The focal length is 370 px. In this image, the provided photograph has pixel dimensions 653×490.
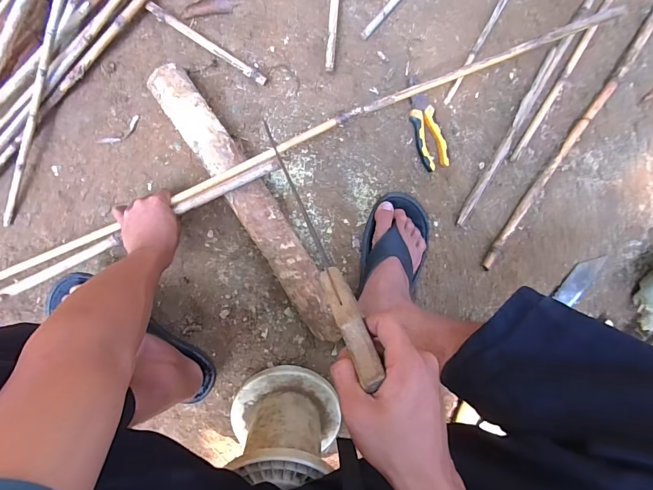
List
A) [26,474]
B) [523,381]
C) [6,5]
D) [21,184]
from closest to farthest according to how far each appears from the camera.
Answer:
[26,474] → [523,381] → [6,5] → [21,184]

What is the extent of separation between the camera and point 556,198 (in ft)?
2.233

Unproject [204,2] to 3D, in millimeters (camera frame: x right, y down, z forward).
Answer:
(-195, -386, 582)

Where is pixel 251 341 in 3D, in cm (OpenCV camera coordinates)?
(-13.6, 17.6, 66.2)

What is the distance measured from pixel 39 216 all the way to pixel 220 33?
0.441m

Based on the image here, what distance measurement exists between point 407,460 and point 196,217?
51.4cm

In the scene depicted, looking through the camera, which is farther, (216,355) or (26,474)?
(216,355)

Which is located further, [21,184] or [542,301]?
[21,184]

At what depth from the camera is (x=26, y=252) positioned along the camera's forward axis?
64.5 cm

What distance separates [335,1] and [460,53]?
233 millimetres

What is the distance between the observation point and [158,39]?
60.2 centimetres

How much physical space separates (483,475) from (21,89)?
80.2cm

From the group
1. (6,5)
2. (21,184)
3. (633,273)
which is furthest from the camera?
(633,273)

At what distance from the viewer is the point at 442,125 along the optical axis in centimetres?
64.3

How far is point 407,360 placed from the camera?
0.889 ft

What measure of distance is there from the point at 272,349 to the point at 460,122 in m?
0.532

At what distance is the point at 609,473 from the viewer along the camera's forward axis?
27.6 centimetres

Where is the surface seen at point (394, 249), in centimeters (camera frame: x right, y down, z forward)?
(10.7, 0.7, 58.0)

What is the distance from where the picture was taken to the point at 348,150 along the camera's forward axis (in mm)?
614

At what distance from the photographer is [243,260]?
0.649 m

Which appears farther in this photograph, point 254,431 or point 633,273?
point 633,273

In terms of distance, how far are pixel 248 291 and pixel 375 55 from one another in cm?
45.8

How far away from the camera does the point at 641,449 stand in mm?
270
